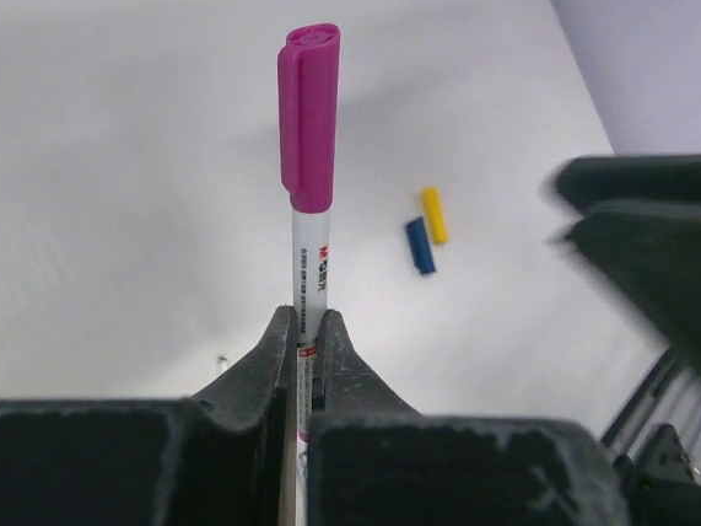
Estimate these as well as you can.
What's the z-distance of pixel column 339, row 176 from the camera? Tell me briefly. Around 31.8 cm.
Judging by depth only, is pixel column 317, row 225 nearer to the viewer than pixel column 468, row 51? Yes
How far from the camera would you say pixel column 570, row 15 is? Tell me briefly. 60.1 cm or so.
